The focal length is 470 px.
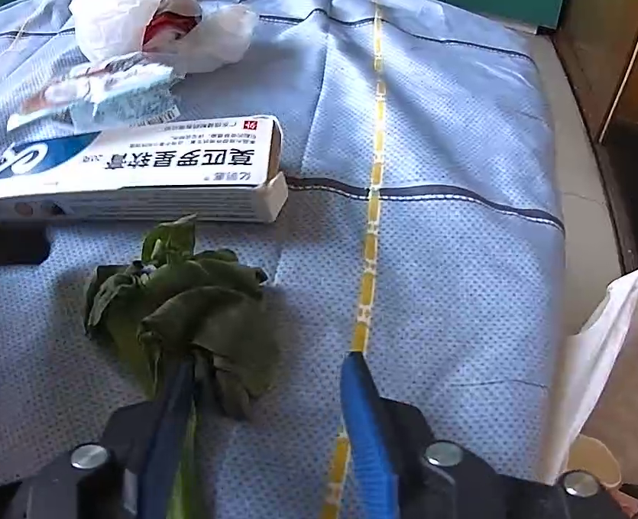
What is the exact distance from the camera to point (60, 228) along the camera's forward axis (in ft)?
0.598

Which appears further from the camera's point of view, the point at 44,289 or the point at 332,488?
the point at 44,289

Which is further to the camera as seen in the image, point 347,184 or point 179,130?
point 347,184

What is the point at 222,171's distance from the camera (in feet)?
0.552

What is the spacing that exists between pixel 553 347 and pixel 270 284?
10.8 centimetres

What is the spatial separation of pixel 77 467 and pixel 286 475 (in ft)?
0.241

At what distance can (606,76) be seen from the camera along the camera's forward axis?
1.013 m

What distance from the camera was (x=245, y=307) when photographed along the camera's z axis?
143 mm

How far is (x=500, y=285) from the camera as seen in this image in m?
0.171

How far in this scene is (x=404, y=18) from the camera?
31.1 centimetres

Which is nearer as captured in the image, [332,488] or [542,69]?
[332,488]

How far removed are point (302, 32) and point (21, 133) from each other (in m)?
0.191

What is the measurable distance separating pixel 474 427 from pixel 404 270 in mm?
65

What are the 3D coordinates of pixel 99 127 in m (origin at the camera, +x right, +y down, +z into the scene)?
(-0.099, -0.061, 0.193)

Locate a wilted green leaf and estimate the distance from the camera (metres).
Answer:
(192, 319), 0.135 metres

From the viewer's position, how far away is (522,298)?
16.7cm

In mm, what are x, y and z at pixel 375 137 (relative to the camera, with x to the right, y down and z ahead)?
(28, -59, 222)

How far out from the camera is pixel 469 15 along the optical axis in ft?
1.090
